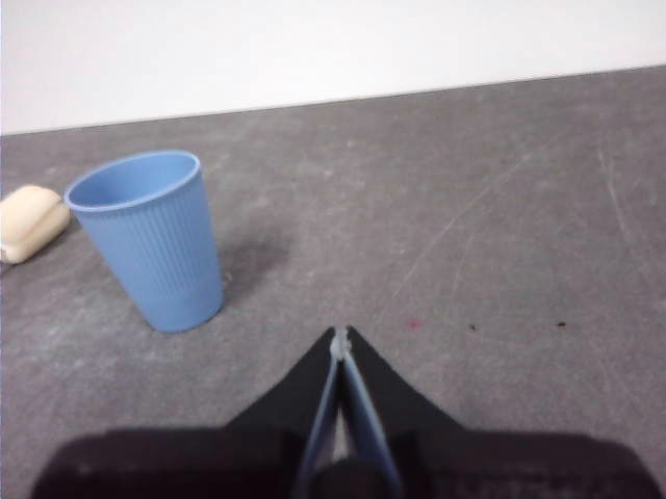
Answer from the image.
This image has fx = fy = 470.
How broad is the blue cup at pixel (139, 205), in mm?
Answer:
72 mm
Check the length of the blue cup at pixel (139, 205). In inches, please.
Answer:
4.8 in
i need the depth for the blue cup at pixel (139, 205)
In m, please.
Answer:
0.267 m
